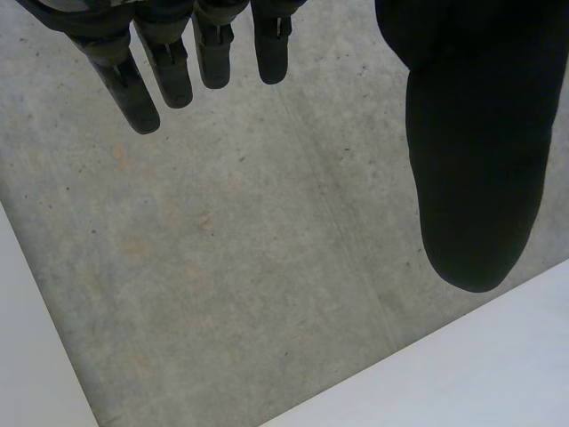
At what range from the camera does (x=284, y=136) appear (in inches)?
28.06

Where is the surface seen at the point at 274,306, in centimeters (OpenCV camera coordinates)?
(-2.2, 17.8, 69.0)

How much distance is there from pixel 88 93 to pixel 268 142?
35.5 cm

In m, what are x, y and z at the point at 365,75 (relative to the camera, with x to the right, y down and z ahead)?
(0.173, -0.304, 0.747)

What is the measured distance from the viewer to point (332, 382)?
697 mm

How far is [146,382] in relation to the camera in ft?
2.123

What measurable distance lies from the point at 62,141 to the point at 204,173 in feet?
0.882

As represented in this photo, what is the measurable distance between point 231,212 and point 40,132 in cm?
38.4

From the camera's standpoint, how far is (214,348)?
669 millimetres

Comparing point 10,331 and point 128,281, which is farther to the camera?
point 128,281

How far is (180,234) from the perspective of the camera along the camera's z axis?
2.204 feet

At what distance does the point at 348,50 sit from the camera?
2.441ft

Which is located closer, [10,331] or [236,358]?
[10,331]

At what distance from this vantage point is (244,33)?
0.714 meters

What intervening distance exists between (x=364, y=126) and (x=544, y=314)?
19.14 inches

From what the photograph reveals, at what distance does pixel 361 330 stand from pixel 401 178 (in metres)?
0.330

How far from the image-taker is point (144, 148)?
671mm

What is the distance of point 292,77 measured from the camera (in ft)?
2.370

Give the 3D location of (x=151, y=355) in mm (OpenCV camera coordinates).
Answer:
(-251, 261, 651)

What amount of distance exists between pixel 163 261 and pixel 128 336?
15.3cm
